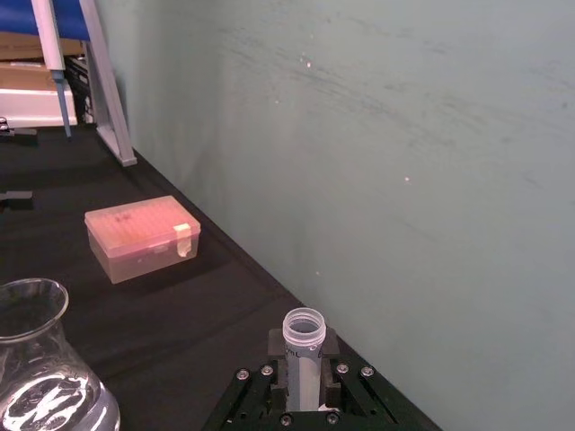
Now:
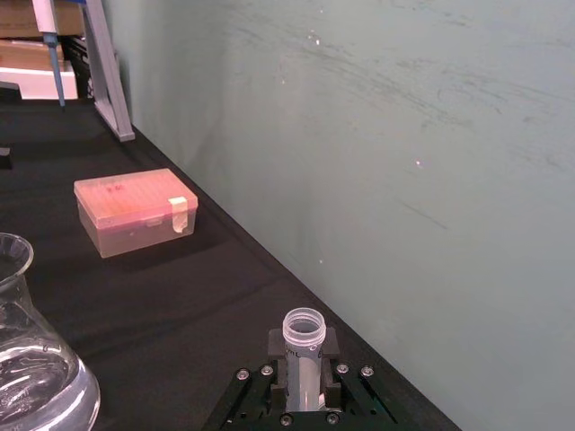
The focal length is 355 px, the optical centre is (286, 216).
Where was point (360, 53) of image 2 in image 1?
[349, 76]
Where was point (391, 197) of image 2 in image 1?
[382, 211]
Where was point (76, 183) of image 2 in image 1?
[87, 214]
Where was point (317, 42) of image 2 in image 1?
[308, 65]
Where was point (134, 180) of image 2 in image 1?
[140, 208]
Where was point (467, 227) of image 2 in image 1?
[455, 240]
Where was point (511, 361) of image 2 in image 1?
[501, 366]
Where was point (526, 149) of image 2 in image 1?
[505, 167]
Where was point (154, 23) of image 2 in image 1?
[150, 44]
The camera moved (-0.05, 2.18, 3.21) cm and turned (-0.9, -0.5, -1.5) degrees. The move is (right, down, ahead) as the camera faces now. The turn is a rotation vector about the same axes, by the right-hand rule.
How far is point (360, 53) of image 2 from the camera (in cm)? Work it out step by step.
Match in image 1: (349, 76)
Lens distortion: small
With the camera's turn undone = (349, 76) rotated by (0.9, 0.5, 1.5) degrees = (356, 71)
Disparity in y = 71 − 53 = 18 px
Pixels from centre = 71 − 216 = -145 px
Depth = (focal length × move down − pixels from centre × move ahead) / disparity = (355 × 2.18 − (-145) × 3.21) / 18 = (773.9 − (-465.45)) / 18 = 1239.35 / 18 = 68.9 cm
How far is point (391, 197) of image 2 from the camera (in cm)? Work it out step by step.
Match in image 1: (382, 211)
Lens distortion: small
With the camera's turn undone = (382, 211) rotated by (0.9, 0.5, 1.5) degrees = (386, 208)
Disparity in y = 208 − 197 = 11 px
Pixels from centre = 208 − 216 = -8 px
Depth = (focal length × move down − pixels from centre × move ahead) / disparity = (355 × 2.18 − (-8) × 3.21) / 11 = (773.9 − (-25.68)) / 11 = 799.58 / 11 = 72.7 cm
